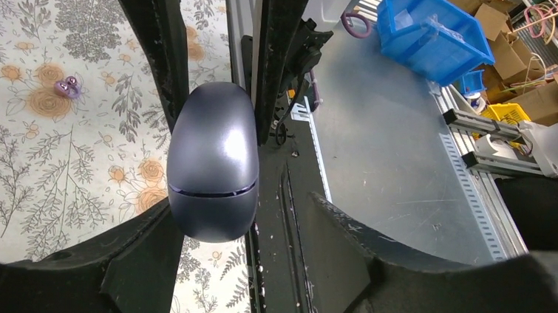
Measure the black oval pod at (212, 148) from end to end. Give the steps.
Actual size ≈ 5.2 cm
Edge pixels: (212, 83), (212, 242)
Size in pixels = 242 - 83 = 159 px
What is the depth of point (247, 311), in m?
0.351
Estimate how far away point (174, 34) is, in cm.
10.1
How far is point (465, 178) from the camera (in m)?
0.642
